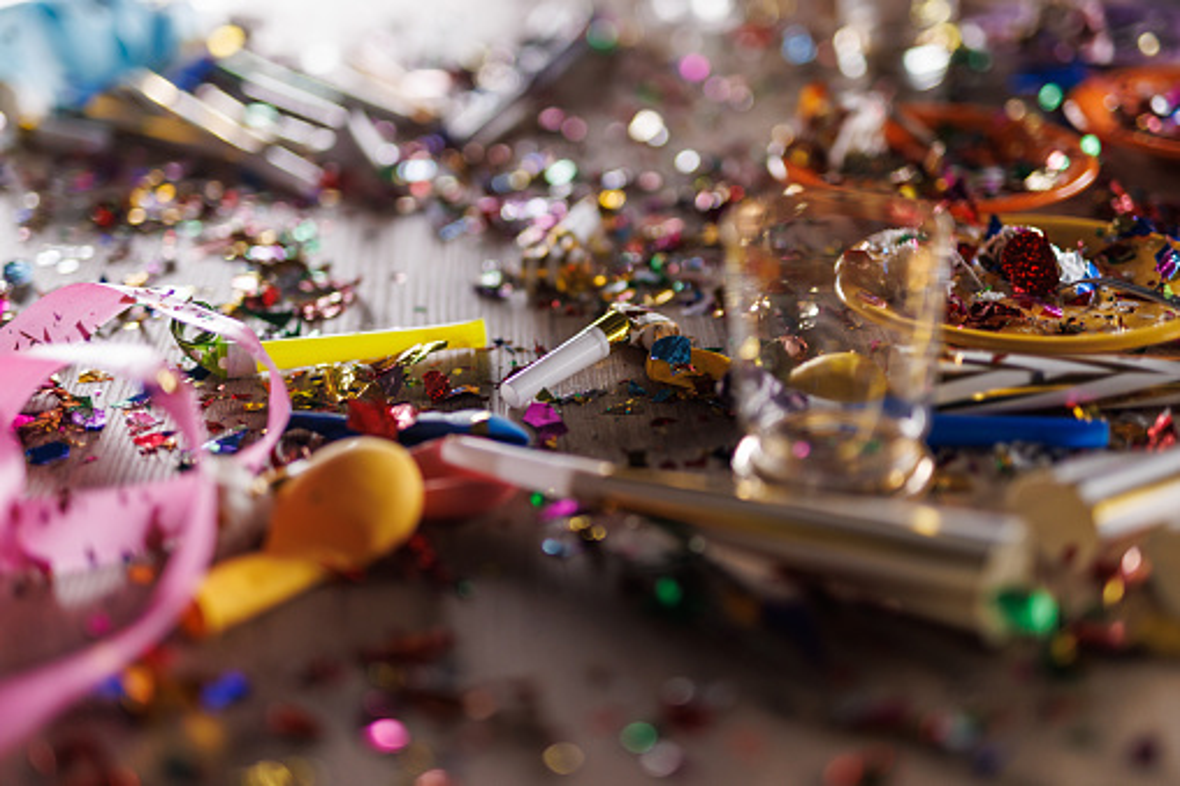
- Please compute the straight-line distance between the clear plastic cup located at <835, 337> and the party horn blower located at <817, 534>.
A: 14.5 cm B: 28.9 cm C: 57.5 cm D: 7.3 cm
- A
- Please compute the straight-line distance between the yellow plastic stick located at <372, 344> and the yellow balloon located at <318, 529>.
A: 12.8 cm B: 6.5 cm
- A
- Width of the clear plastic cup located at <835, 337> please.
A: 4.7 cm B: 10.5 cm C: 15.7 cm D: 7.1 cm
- D
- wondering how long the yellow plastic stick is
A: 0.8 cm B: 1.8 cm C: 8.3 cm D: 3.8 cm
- C
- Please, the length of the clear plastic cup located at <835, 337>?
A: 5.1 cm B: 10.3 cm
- B
